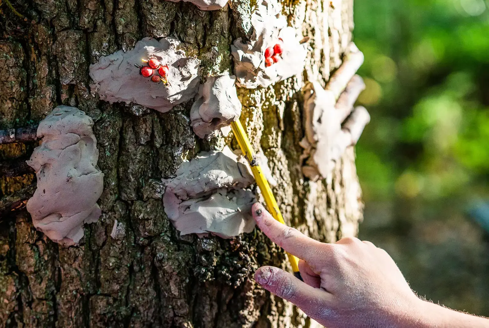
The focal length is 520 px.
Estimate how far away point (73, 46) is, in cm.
41.0
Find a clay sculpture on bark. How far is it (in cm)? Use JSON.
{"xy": [66, 176], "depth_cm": 40.5}
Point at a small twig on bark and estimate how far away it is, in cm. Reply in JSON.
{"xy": [345, 71], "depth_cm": 54.1}
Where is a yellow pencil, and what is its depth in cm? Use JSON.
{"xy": [261, 183], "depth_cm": 45.0}
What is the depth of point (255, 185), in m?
0.47
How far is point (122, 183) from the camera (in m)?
0.44
